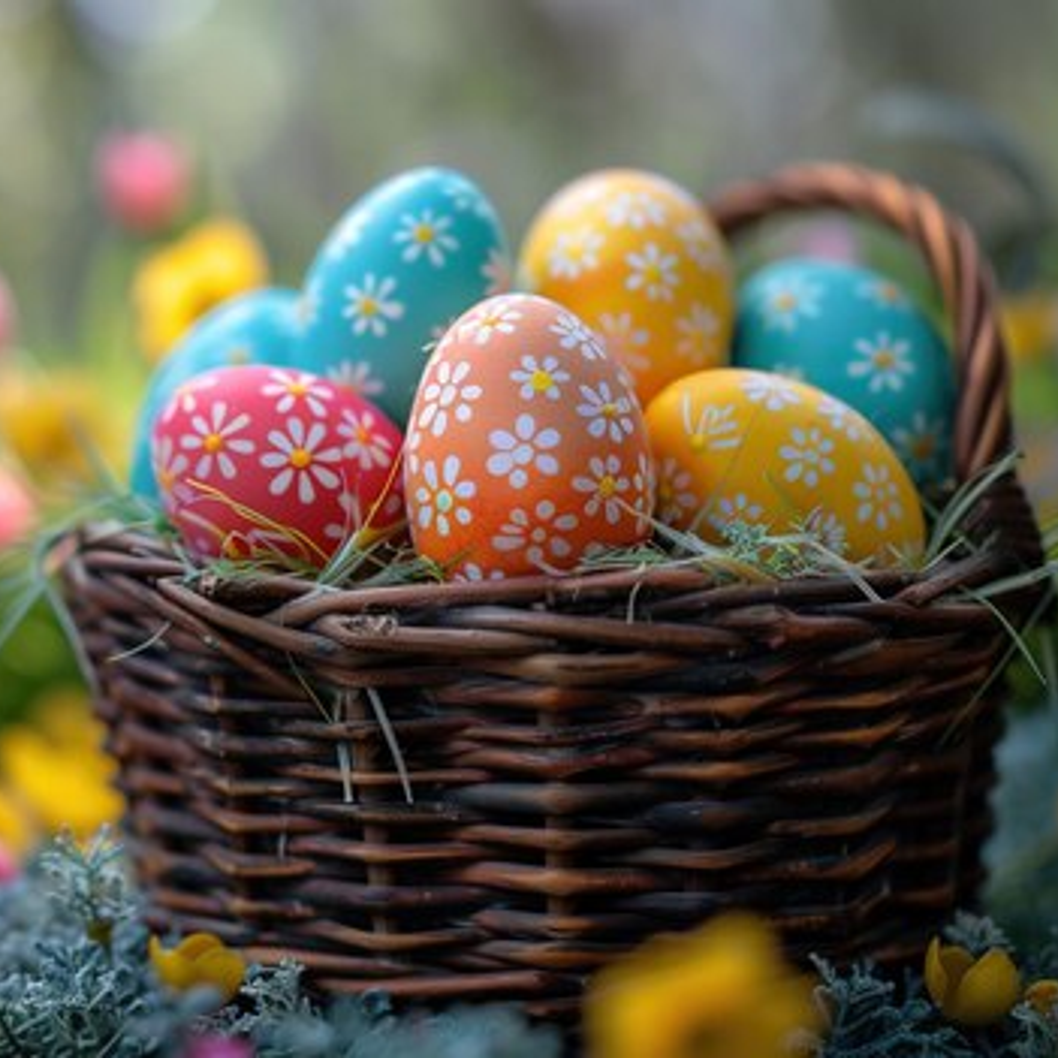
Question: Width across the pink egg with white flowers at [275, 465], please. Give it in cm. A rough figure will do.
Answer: 4cm

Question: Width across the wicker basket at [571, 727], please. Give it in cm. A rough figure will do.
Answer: 18cm

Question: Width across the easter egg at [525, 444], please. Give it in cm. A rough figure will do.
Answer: 5cm

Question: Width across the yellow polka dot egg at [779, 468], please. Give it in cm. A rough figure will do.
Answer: 4cm

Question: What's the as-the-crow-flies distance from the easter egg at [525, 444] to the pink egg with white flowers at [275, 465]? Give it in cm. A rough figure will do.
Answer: 5cm

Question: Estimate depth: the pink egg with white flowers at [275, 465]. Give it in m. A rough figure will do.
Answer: 0.54m

